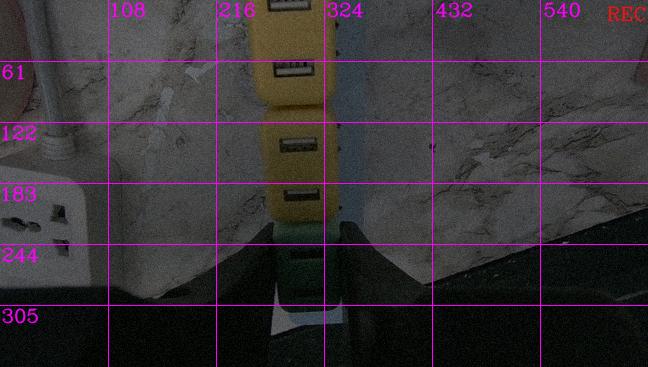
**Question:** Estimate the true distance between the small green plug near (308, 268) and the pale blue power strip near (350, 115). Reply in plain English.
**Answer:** Straight line: 7 centimeters.

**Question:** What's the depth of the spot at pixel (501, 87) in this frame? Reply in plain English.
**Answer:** It's roughly 18 centimeters from the lens.

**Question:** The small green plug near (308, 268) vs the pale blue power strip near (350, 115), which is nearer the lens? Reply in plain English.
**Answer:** The small green plug.

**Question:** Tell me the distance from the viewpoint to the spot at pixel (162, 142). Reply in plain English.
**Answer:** I'd estimate 18 centimeters.

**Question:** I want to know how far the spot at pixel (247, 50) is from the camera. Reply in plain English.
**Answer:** Somewhere near 16 centimeters.

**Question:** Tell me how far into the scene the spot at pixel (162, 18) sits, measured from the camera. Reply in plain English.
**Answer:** It's 16 centimeters away.

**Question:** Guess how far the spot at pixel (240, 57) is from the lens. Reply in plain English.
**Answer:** Around 16 centimeters.

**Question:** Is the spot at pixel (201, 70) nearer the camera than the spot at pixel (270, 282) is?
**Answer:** nope

